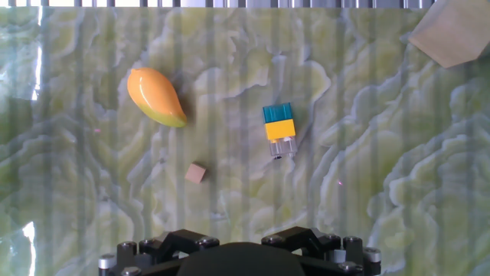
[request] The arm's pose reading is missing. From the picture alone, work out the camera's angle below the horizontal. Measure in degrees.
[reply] 89
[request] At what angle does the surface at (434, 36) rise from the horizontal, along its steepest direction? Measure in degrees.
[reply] 89
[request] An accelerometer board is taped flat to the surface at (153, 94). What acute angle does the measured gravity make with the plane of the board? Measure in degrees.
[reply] 85
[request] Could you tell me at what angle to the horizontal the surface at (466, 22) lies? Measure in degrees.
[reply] 6
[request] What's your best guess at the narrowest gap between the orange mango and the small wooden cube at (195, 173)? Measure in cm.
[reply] 4.4
